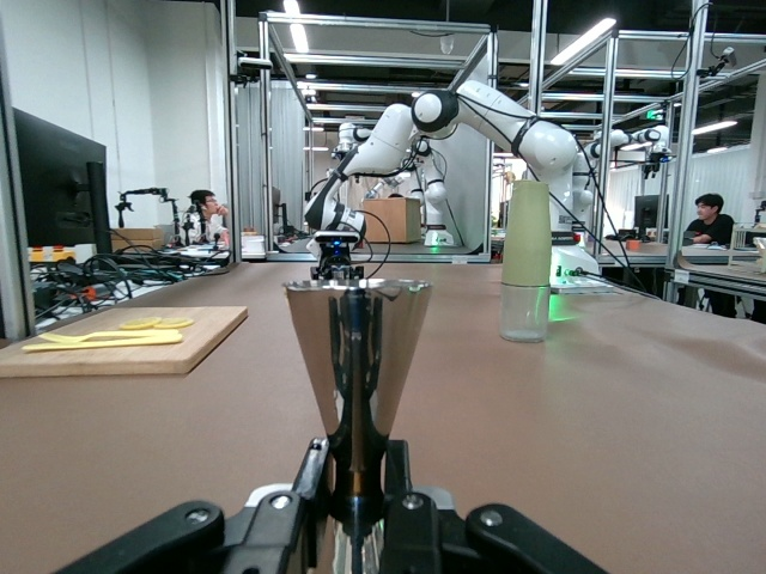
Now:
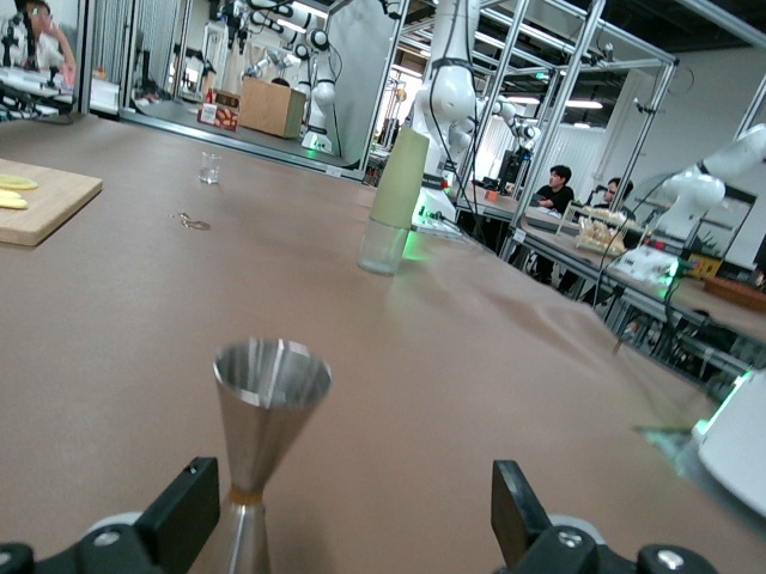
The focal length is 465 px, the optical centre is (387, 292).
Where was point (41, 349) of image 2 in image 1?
[185, 467]
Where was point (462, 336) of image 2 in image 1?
[650, 392]
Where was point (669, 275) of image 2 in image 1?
out of view
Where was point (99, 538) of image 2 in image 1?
on the gripper
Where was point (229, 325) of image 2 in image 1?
hidden
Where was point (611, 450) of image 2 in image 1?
out of view
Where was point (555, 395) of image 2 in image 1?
out of view
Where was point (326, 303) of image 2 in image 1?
[473, 380]
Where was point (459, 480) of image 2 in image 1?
out of view
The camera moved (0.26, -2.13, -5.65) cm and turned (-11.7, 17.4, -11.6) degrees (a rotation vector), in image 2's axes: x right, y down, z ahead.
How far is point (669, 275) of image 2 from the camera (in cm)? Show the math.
Match in image 1: out of view, so can't triangulate
Depth by eye ≈ 154.3 cm
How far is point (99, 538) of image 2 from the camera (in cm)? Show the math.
Match in image 1: it moves with the camera, so can't triangulate
Depth by eye ≈ 10.2 cm
